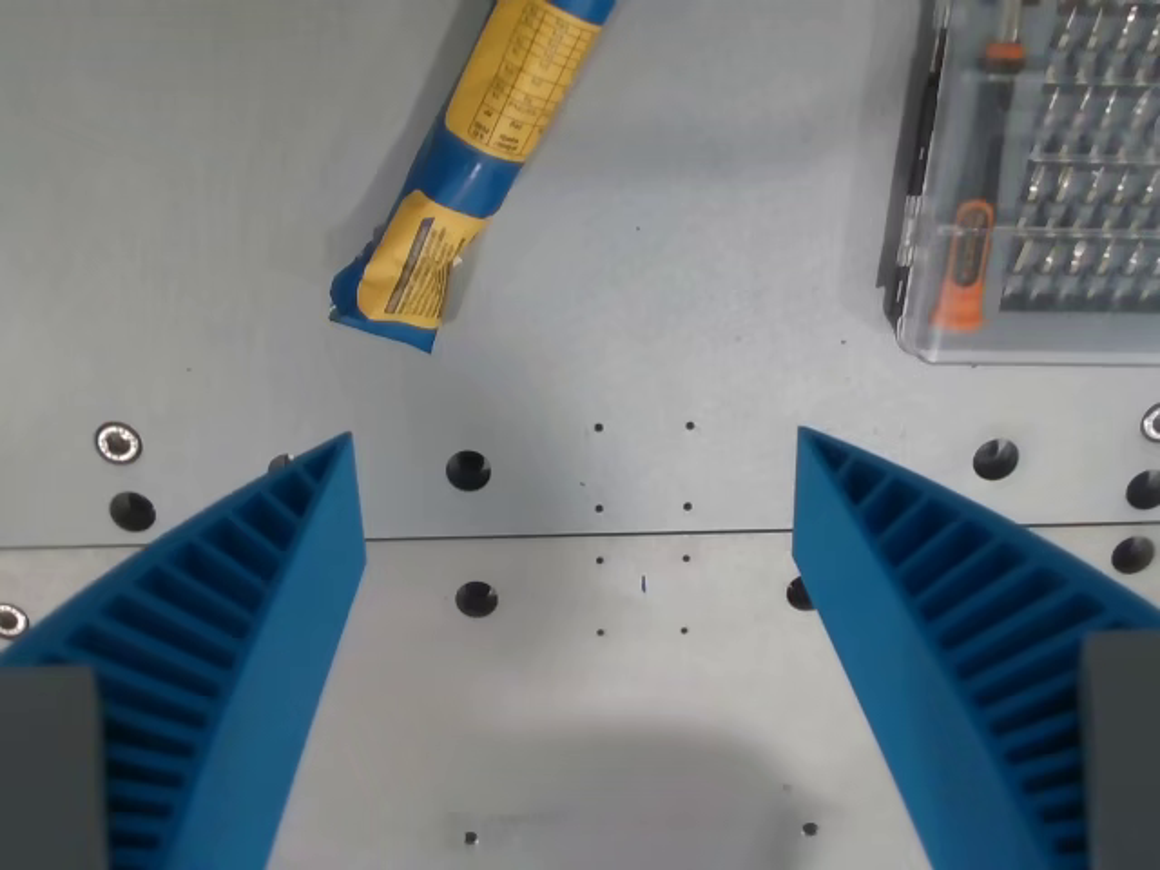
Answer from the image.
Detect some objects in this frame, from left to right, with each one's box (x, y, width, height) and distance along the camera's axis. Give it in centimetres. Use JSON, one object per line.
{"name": "blue and yellow tube", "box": [332, 0, 284, 352], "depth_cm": 33.9}
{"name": "clear plastic screwdriver set", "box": [888, 0, 272, 364], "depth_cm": 38.7}

